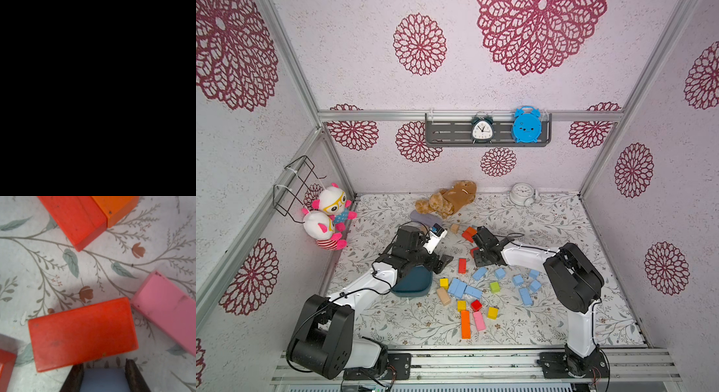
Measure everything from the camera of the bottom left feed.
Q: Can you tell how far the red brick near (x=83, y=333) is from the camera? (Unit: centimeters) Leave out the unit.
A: 7.3
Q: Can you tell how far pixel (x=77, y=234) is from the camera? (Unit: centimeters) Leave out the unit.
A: 9.2
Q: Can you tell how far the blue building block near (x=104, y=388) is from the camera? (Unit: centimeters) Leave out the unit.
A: 7.3
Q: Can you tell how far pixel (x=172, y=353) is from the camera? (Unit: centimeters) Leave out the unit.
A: 9.8
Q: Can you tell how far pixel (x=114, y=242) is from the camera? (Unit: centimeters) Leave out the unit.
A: 10.4
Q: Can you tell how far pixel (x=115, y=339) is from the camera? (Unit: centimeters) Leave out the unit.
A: 7.3
